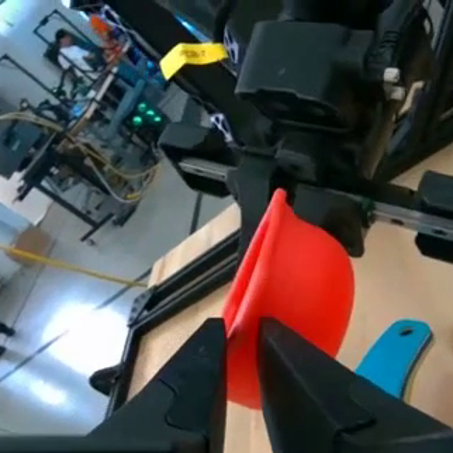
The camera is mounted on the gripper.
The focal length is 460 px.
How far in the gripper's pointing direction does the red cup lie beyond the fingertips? About 14 mm.
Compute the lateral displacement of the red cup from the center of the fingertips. Right by 12 mm.
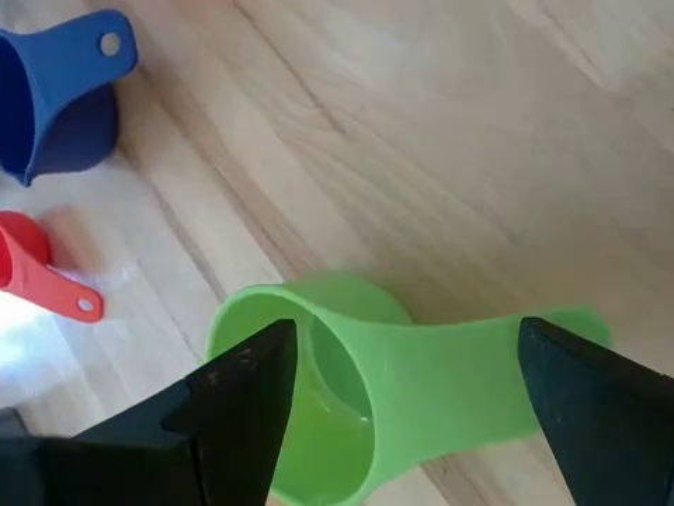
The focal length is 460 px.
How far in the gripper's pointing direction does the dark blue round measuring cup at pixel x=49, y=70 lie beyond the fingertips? About 134 mm.
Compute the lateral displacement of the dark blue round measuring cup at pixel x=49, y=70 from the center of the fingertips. Left by 166 mm.
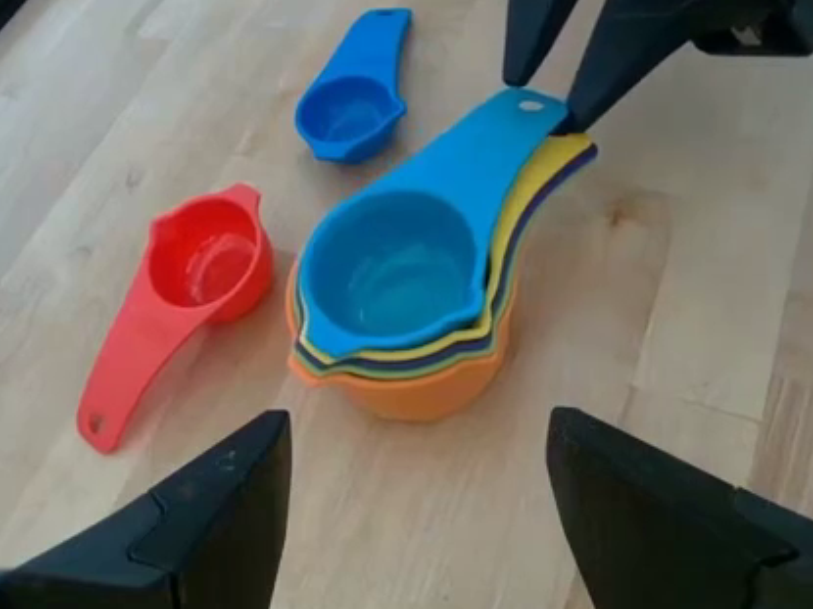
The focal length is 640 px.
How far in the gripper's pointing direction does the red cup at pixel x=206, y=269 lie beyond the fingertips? About 214 mm.
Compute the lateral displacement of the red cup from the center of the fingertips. Left by 91 mm.
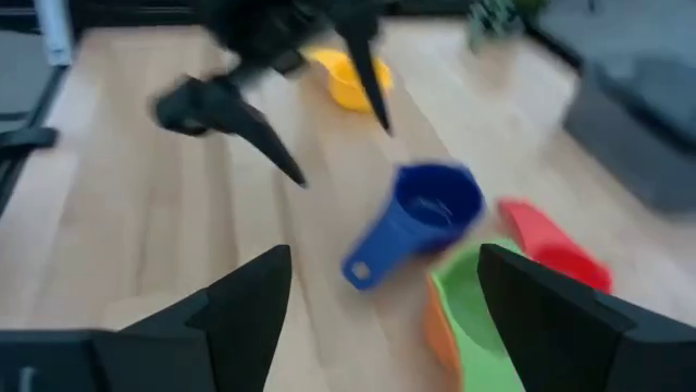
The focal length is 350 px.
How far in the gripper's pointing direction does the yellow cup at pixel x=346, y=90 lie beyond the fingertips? About 325 mm.
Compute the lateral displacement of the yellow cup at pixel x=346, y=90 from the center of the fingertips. Left by 17 mm.
